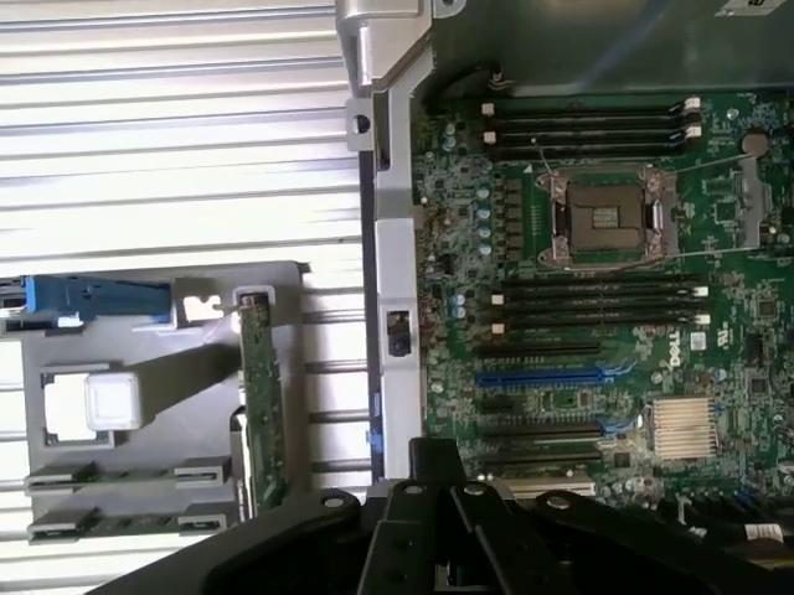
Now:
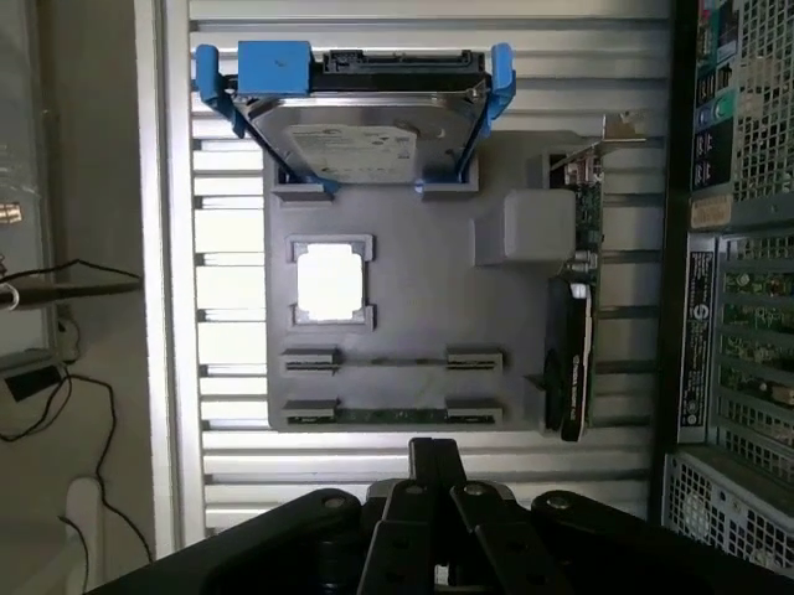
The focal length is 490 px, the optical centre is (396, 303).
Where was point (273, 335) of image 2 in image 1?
[32, 455]
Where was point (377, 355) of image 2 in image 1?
[128, 468]
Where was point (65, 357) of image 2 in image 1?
out of view
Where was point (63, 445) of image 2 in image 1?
out of view
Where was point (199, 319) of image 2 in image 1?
out of view
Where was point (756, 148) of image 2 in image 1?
hidden
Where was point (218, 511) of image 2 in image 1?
out of view
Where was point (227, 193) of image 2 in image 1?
out of view
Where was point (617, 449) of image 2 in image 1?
hidden
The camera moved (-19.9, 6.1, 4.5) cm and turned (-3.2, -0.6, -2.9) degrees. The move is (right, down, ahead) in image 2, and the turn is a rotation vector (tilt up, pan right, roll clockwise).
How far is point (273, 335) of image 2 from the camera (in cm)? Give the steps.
Same point in image 1: (32, 455)
Lens distortion: small
Corrected for the turn = (32, 455) rotated by (3.2, 0.6, 2.9) degrees = (39, 407)
Parallax in x = 39 - 273 = -234 px
Pixels from centre = 39 - 396 = -357 px
Depth = (focal length * move right - pixels from centre * move ahead) / parallax = (490 * (-19.9) - (-357) * 4.5) / (-234) = (-9751 - (-1606.5)) / (-234) = -8144.5 / (-234) = 34.8 cm
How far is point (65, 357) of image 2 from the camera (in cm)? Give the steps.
Same point in image 1: out of view, so can't triangulate
Depth ~ 119.0 cm
